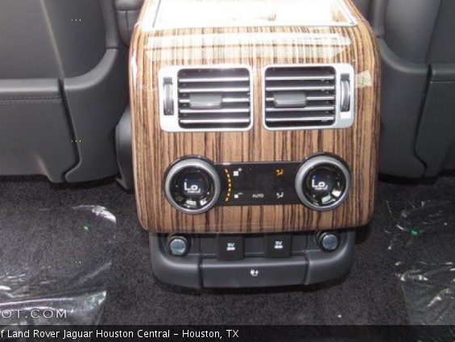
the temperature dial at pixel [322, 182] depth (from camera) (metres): 0.730
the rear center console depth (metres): 0.699
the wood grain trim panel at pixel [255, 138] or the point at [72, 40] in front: wood grain trim panel at pixel [255, 138]
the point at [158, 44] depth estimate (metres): 0.697
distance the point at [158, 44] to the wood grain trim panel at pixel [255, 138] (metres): 0.139
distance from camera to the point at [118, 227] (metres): 1.066
